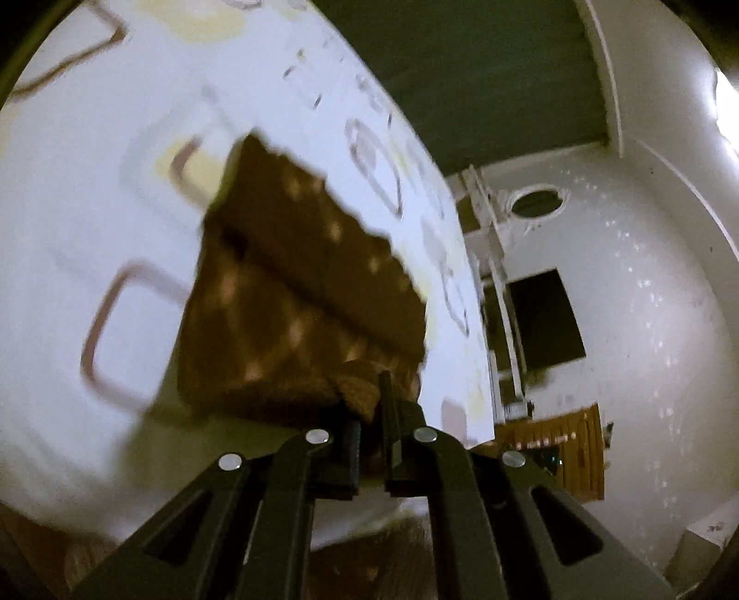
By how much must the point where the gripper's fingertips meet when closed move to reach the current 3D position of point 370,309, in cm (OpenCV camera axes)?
(0.0, -3.4, 29.8)

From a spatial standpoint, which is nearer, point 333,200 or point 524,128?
point 333,200

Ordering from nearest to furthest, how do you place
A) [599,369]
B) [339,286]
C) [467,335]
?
[339,286] → [467,335] → [599,369]

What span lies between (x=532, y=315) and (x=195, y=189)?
94.45 inches

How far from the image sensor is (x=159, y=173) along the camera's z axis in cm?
19.1

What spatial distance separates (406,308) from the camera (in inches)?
21.41

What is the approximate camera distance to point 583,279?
83.54 inches

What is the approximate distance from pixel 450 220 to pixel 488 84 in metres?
1.776

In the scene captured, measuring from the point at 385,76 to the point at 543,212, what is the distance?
2.068 metres

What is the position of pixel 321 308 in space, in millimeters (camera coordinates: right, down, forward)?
(-59, -2, 340)

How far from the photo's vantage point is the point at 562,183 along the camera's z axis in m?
2.450

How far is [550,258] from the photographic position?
232.7 cm

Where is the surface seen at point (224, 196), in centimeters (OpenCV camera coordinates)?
(-15.5, -12.0, 25.7)

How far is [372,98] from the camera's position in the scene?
2.967ft

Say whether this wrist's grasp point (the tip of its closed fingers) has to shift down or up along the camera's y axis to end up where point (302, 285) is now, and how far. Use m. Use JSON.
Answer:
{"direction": "up", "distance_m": 0.062}

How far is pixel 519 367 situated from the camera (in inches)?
78.75

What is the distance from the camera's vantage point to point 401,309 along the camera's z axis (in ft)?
1.713

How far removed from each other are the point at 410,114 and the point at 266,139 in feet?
7.819

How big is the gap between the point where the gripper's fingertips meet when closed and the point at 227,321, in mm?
158

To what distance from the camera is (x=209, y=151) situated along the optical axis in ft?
0.817

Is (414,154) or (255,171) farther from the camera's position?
(414,154)

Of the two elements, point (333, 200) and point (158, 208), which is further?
point (333, 200)

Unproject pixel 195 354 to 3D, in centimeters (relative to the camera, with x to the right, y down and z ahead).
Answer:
(-13.8, 3.5, 19.2)

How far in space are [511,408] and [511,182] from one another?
7.942 feet

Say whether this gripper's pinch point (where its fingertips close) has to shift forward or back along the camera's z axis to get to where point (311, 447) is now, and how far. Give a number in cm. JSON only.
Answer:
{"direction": "back", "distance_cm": 5.4}

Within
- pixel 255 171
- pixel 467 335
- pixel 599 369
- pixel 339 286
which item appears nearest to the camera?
pixel 255 171

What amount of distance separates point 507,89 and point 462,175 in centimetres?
115.2
